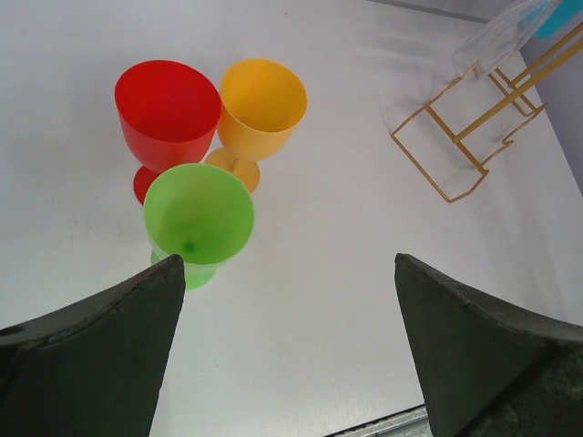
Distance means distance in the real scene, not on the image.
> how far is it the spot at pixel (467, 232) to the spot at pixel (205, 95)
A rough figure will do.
47 cm
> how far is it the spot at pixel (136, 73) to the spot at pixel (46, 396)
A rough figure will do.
29 cm
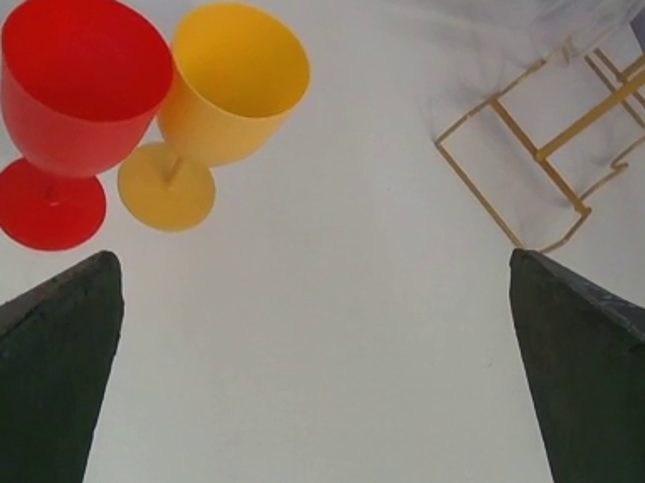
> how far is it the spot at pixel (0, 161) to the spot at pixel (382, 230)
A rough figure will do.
31 cm
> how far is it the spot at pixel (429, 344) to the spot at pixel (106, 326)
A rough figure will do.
44 cm
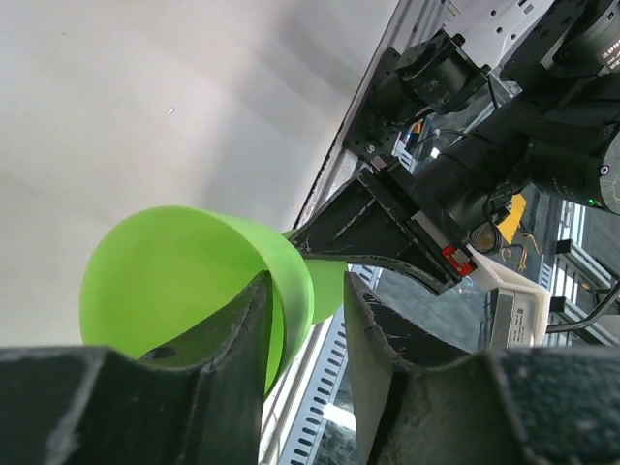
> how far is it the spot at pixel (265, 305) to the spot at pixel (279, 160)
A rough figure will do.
36 cm
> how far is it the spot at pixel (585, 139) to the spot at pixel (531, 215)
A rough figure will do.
56 cm
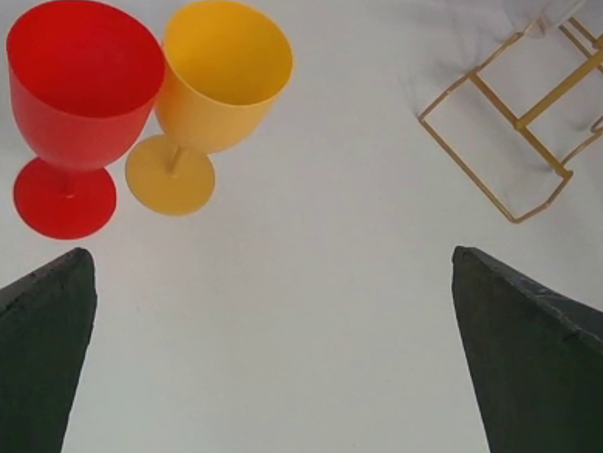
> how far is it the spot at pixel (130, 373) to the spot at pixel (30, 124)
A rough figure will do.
19 cm
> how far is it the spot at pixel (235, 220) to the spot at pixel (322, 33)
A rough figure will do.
25 cm
